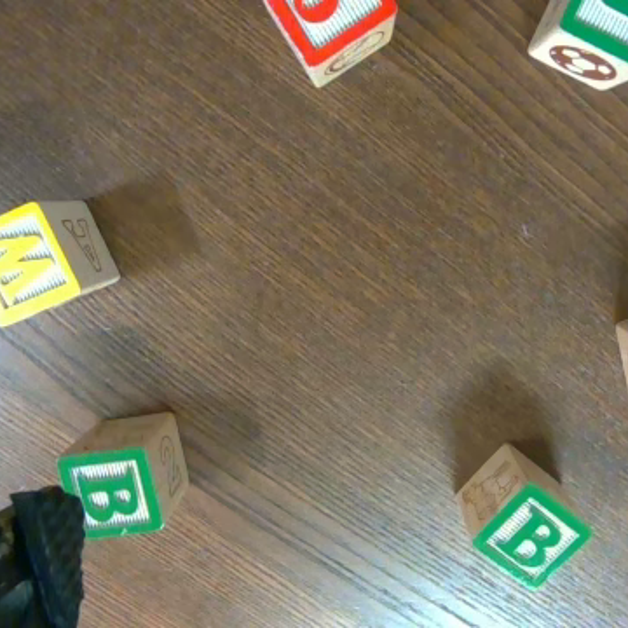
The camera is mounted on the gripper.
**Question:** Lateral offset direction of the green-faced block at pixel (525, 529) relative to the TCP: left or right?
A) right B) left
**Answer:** A)

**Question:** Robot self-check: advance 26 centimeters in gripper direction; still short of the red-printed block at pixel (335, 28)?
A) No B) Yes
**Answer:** A)

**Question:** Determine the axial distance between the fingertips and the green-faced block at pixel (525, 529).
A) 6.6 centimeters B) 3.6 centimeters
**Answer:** A)

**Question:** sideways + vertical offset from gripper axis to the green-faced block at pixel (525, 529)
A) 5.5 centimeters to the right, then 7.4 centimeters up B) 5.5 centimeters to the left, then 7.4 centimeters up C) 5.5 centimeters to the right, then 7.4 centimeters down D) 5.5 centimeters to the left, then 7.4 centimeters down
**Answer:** C)

